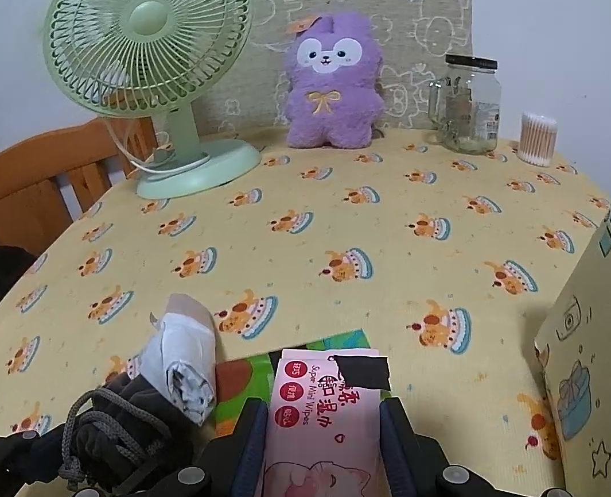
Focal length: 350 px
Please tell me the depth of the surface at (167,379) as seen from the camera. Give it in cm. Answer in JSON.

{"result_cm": 12.3}

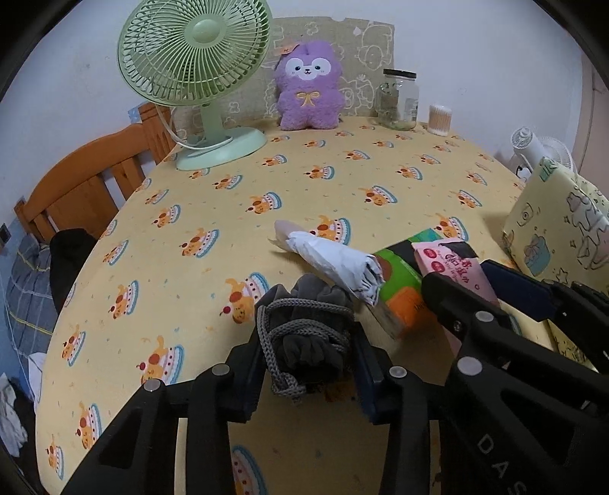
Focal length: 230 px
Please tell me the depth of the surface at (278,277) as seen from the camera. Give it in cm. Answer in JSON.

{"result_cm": 16.3}

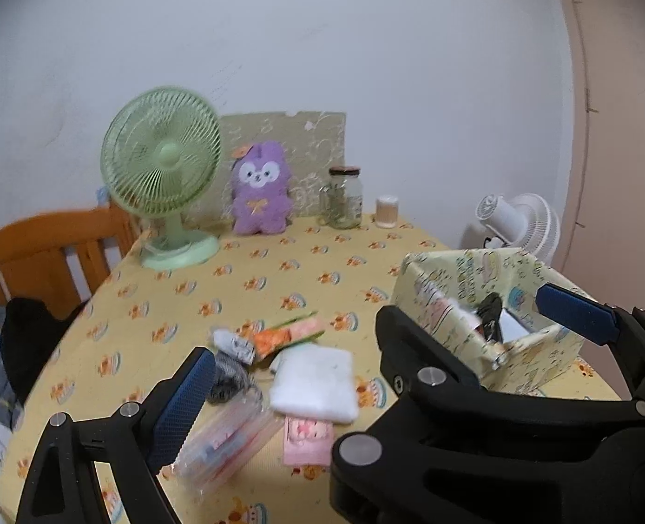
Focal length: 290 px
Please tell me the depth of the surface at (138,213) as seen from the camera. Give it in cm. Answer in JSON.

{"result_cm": 39.2}

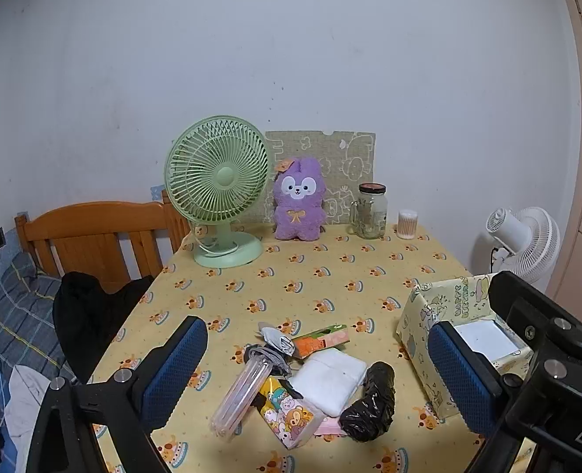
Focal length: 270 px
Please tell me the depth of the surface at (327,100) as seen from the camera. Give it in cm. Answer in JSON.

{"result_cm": 67.5}

